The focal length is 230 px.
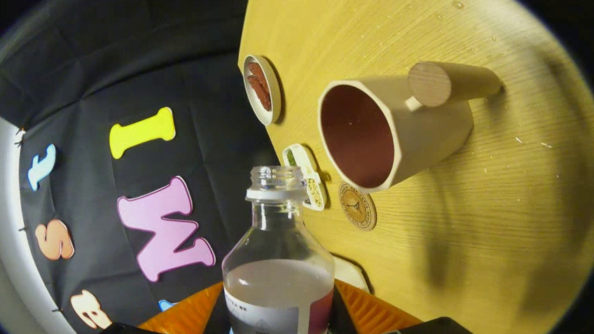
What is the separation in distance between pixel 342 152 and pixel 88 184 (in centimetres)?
96.3

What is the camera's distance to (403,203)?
0.968ft

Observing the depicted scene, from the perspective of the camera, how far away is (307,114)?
46.6cm

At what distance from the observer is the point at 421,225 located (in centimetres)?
27.0

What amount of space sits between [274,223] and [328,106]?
12.4 centimetres

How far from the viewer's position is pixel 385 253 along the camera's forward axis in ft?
1.162

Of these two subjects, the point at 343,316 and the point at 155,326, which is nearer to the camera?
the point at 155,326

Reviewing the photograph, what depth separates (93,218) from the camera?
1.938ft

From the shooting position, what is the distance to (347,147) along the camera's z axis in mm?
202

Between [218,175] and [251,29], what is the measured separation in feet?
1.829

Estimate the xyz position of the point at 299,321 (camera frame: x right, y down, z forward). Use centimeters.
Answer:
(0.2, 8.0, 8.1)

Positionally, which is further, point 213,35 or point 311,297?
point 213,35

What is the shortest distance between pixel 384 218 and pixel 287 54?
418 millimetres

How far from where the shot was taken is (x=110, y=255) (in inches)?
22.17

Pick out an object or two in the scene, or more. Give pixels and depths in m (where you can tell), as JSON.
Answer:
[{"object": "cup", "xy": [388, 131]}, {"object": "bench", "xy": [458, 230], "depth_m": 0.215}]

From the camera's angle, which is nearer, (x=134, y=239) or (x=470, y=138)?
(x=470, y=138)

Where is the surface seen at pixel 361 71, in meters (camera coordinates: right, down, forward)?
(0.092, -0.155, 0.289)

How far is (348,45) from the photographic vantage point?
11.33 inches
